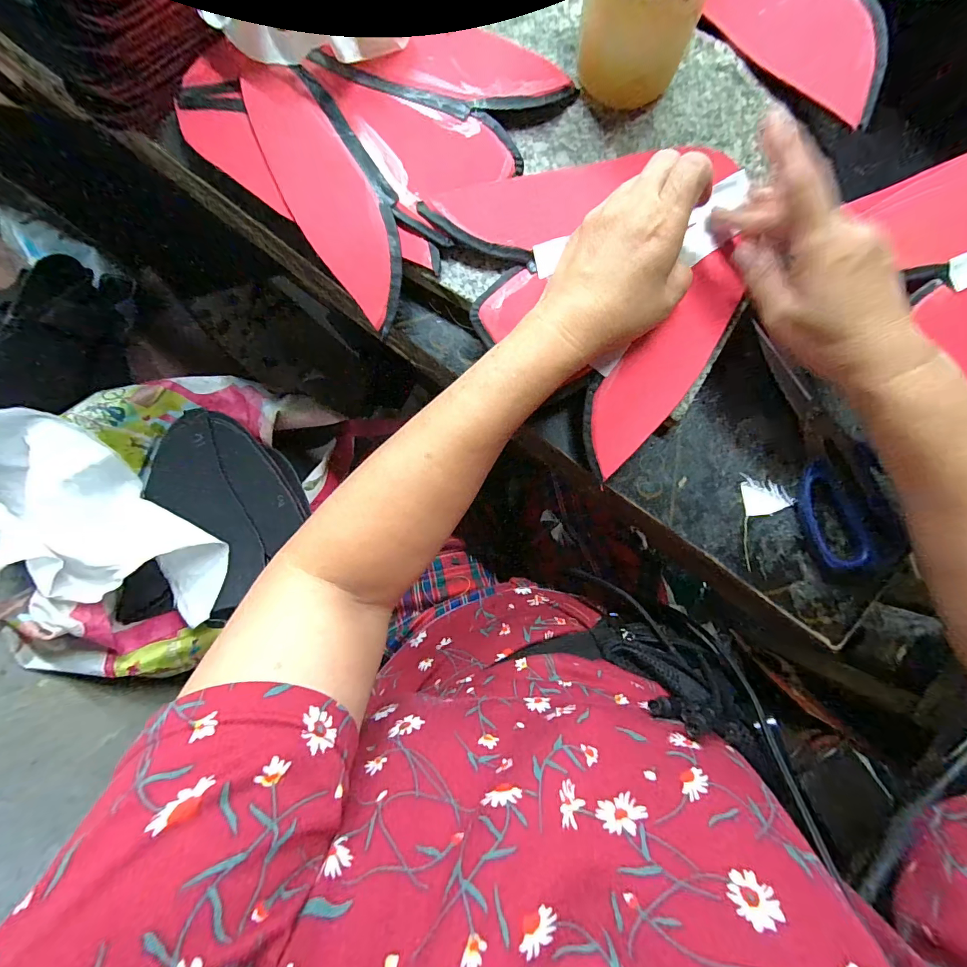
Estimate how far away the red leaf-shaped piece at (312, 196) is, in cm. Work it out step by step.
Opposite edges: (244, 61), (398, 301)
True size ~ 20.8 cm
Size in pixels = sqrt((398 - 244)**2 + (301 - 61)**2) = 285 px
Focal length ~ 410 px
Distance from the camera = focal length * true size / size in pixels = 410 * 20.8 / 285 = 29.9 cm
